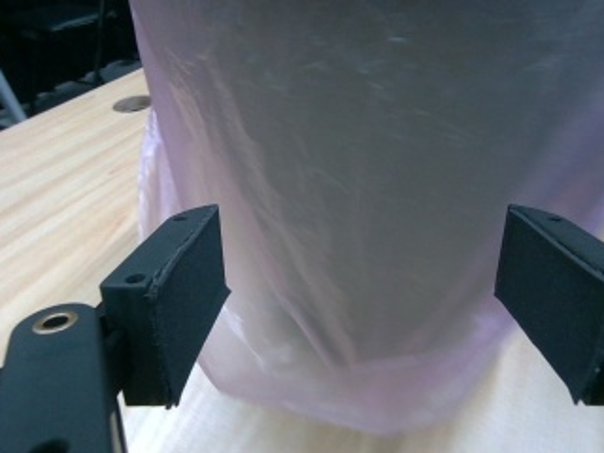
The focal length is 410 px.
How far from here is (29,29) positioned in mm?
1686

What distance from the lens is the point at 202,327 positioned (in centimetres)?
9.4

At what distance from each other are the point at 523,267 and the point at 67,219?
1.112 ft

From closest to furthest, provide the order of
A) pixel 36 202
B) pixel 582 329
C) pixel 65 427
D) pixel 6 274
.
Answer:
pixel 65 427, pixel 582 329, pixel 6 274, pixel 36 202

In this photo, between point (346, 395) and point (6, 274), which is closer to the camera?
point (346, 395)

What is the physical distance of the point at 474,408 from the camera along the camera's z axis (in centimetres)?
19.5

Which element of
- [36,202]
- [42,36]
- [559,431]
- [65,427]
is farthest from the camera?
[42,36]

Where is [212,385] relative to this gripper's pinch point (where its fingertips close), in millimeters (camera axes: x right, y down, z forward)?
(-64, 81, 106)

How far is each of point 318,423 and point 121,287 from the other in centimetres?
15.8

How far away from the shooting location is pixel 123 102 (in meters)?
0.508

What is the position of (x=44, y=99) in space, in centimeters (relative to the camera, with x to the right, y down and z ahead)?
(-128.0, -63.6, 212.5)

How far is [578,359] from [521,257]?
2.8cm

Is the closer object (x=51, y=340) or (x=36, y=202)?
(x=51, y=340)

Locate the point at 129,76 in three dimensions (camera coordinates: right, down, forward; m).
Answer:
(-0.234, -0.205, 0.574)

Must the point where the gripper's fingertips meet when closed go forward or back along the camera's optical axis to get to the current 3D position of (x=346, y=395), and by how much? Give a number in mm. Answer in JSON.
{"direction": "forward", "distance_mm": 92}

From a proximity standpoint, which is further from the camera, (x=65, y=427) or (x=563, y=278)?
(x=563, y=278)

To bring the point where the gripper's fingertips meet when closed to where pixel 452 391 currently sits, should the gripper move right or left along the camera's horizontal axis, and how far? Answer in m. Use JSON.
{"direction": "right", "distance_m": 0.058}

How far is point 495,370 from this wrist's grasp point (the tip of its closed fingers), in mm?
149

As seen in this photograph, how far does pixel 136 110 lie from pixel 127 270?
0.463 m

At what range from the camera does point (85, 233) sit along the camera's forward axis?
32.0cm

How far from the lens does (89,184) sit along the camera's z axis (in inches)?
14.69

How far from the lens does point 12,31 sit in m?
1.757

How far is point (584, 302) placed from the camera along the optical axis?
0.235 ft

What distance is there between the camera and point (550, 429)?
18.4cm

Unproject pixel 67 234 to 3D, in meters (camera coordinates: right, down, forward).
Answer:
(-0.176, 0.006, 0.320)

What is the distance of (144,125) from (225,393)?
13.33 inches
